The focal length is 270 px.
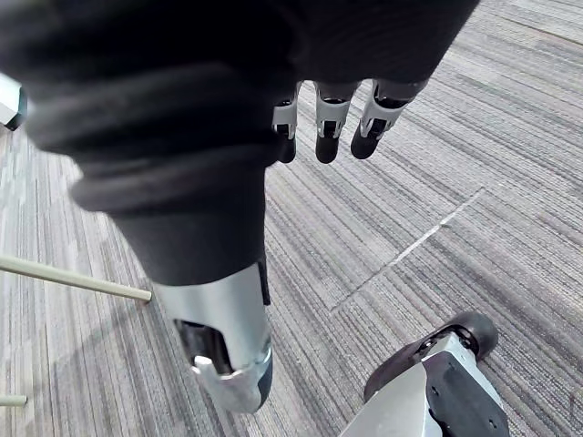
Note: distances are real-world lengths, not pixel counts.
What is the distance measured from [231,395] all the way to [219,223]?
0.050m

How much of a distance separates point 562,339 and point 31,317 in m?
1.202

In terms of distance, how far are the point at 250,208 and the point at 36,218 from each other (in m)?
1.382

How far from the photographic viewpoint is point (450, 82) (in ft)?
1.794

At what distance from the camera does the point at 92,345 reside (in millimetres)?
655

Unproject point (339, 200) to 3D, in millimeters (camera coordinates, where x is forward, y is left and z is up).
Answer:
(538, -109, 55)

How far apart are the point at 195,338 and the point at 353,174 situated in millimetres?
529

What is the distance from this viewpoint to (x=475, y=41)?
56.2 cm

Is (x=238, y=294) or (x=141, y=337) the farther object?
(x=141, y=337)

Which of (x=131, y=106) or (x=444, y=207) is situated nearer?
(x=131, y=106)

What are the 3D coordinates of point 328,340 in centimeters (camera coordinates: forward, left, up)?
(43.9, -7.1, -17.7)

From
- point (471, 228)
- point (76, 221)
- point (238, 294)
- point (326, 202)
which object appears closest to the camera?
point (238, 294)

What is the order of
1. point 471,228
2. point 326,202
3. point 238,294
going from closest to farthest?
1. point 238,294
2. point 471,228
3. point 326,202

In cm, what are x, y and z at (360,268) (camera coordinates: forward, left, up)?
(46.8, -13.0, -6.6)

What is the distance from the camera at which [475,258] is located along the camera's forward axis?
0.409 m

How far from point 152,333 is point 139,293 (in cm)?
9.3

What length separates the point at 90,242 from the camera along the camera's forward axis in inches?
33.24

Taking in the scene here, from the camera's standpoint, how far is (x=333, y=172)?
572 mm

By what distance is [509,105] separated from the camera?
0.483 m

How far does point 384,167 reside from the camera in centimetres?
52.9

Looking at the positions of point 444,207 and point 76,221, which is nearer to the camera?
point 444,207

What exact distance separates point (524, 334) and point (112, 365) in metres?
0.742

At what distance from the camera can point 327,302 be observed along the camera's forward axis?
46.5 cm
